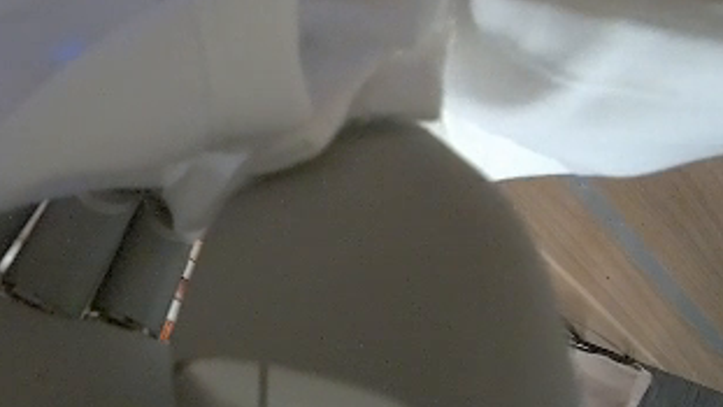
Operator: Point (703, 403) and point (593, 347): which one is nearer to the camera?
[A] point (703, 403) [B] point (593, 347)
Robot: [B] point (593, 347)
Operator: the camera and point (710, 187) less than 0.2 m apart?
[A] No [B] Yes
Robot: [A] No
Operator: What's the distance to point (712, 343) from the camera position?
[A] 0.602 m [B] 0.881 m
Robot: [A] 0.602 m
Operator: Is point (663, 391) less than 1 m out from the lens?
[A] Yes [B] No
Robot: [B] No
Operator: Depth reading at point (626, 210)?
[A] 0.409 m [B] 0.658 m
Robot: [A] 0.409 m
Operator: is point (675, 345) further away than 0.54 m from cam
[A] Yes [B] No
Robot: [A] Yes
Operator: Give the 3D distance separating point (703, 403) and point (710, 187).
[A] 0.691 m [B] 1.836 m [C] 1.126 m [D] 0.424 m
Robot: [B] 1.836 m
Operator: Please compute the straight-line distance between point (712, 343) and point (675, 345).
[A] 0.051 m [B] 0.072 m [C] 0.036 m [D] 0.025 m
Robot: [B] 0.072 m
